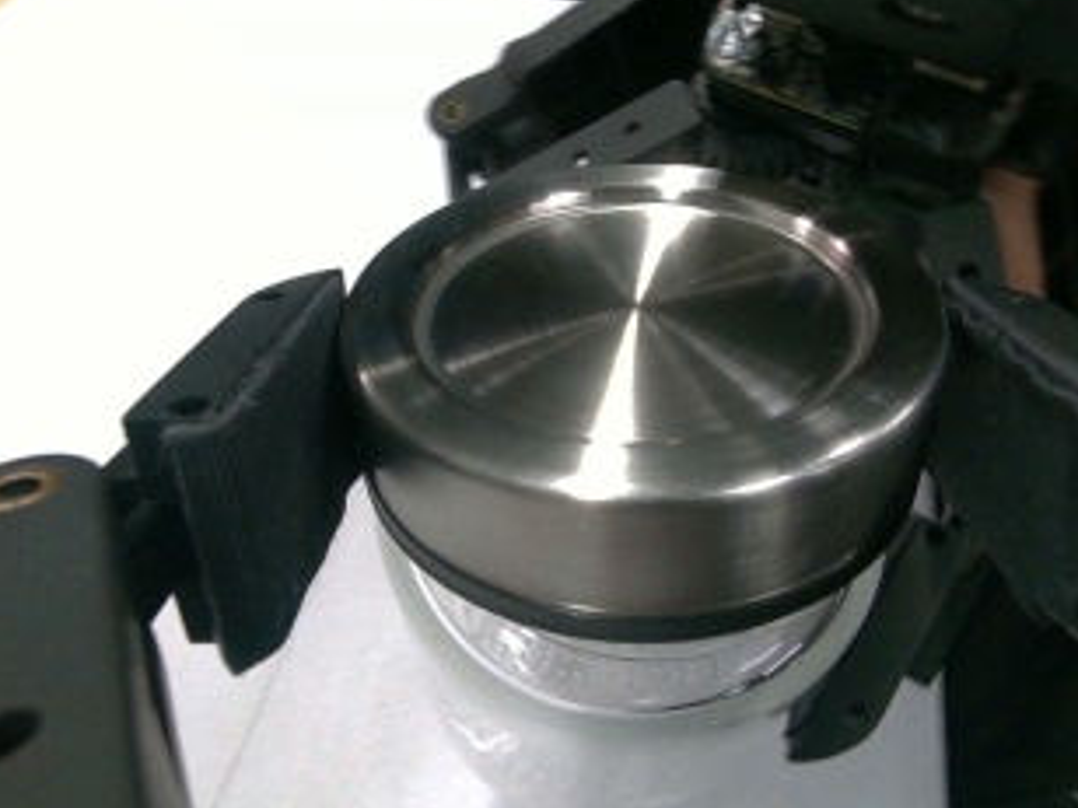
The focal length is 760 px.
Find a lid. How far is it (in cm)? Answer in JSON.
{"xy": [645, 348], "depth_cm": 8.7}
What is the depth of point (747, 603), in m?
0.077
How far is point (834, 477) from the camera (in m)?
0.074
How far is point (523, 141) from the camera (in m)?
0.139
